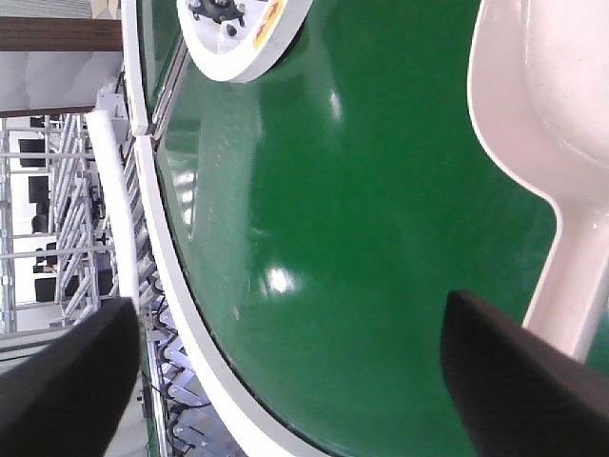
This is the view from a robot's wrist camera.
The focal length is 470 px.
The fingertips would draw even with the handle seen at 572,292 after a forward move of 10 centimeters.
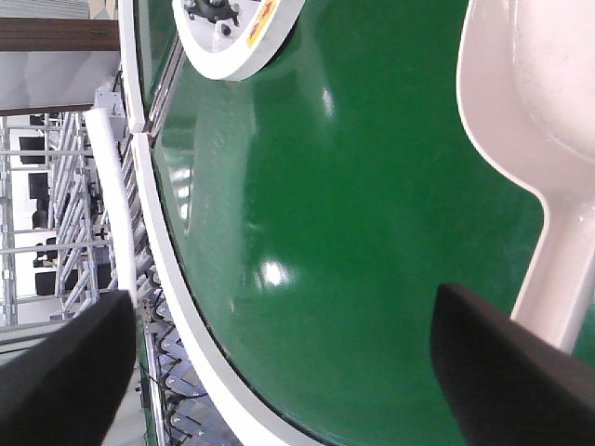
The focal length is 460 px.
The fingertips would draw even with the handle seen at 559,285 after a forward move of 10 centimeters.
